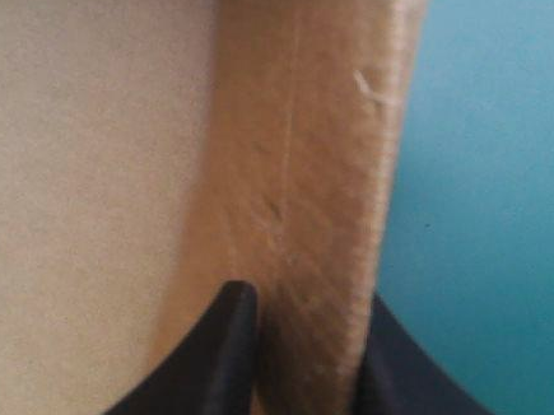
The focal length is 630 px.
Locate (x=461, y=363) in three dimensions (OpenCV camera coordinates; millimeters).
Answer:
(63, 53, 220)

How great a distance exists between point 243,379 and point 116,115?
0.12m

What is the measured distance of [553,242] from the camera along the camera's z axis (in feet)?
0.69

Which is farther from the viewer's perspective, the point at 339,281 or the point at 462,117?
the point at 462,117

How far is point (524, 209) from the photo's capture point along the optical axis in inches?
8.18

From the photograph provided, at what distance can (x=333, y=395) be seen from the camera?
0.327 ft

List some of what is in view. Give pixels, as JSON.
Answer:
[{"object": "wall", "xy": [319, 141]}]

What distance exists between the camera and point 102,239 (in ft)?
0.69

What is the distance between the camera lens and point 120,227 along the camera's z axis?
0.21 meters

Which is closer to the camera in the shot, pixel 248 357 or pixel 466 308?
pixel 248 357

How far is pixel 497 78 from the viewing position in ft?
0.65

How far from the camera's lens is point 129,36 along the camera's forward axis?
0.19 meters

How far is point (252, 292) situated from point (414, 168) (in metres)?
0.11

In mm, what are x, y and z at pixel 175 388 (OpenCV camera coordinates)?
(-13, 23, 83)

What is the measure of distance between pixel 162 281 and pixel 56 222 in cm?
3.9

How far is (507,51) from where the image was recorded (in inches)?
7.73

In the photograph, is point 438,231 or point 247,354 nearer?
point 247,354

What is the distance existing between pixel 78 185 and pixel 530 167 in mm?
147
